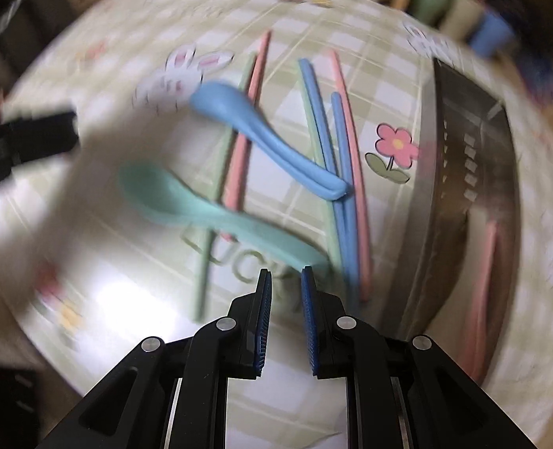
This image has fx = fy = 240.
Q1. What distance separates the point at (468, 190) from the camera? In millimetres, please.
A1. Roughly 161mm.

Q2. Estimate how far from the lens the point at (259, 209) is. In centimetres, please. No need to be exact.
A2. It's about 16cm away.

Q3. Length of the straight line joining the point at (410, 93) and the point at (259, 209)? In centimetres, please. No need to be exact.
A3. Approximately 19cm.

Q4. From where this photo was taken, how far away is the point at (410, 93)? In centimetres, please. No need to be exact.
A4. Around 19cm.

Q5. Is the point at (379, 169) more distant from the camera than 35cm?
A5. Nope.

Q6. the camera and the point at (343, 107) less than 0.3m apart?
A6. Yep.

